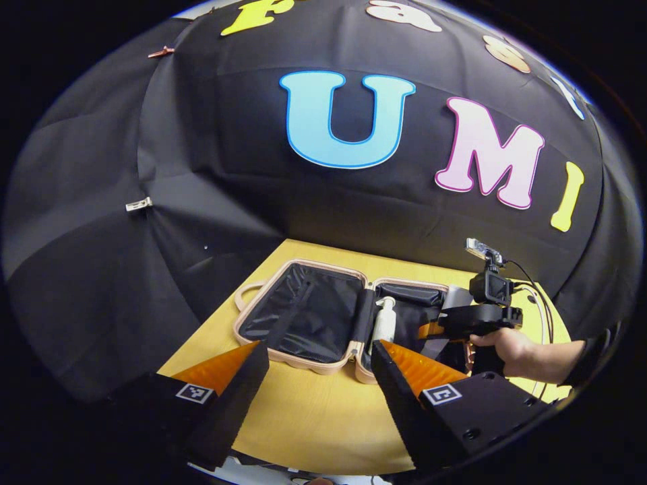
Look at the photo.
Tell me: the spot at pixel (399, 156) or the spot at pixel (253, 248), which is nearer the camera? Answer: The spot at pixel (399, 156)
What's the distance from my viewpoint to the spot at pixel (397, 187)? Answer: Roughly 50.9 cm
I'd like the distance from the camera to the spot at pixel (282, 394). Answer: Roughly 29.2 cm
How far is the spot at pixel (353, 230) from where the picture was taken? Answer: Roughly 63.5 cm
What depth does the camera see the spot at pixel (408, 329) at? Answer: Roughly 42.1 cm
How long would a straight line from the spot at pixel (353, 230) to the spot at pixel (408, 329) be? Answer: Roughly 35.2 cm
